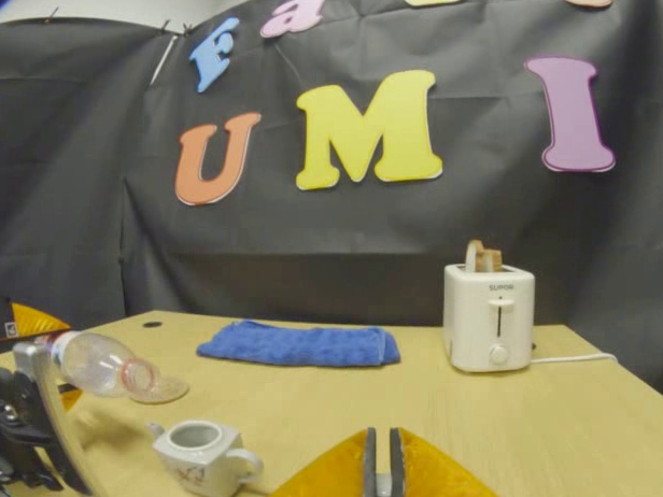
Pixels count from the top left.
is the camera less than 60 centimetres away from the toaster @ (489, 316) yes
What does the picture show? A robot gripper works at a table with a toaster holding bread, a folded blue towel, a small white pot and a plastic bottle, in front of a black backdrop with colourful letters.
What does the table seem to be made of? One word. Wood
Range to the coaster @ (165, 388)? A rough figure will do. The camera is 41 centimetres from the coaster @ (165, 388).
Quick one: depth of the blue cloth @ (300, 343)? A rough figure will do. 59 centimetres or so.
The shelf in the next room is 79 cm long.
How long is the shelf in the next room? The shelf in the next room is 79 cm long.
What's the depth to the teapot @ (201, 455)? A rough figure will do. I'd estimate 19 centimetres.
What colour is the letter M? Yellow
